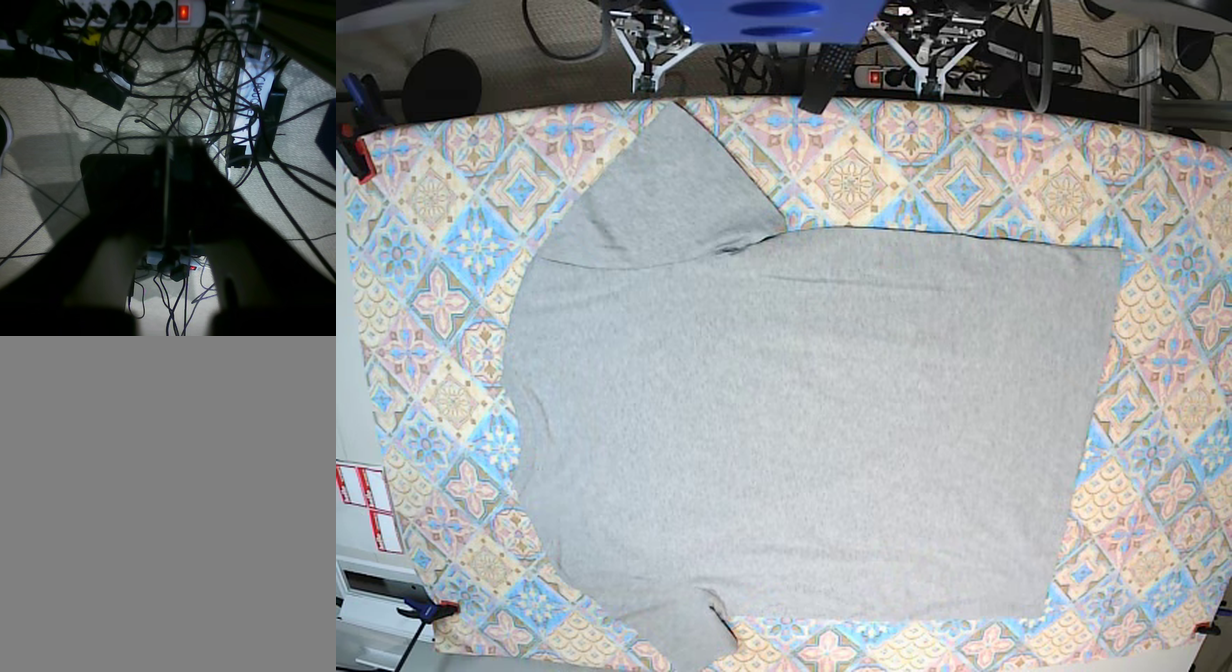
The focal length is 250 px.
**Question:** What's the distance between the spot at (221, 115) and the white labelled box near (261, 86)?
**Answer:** 0.120 m

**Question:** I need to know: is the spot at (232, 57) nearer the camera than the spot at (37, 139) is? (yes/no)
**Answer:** yes

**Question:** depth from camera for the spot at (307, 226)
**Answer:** 0.911 m

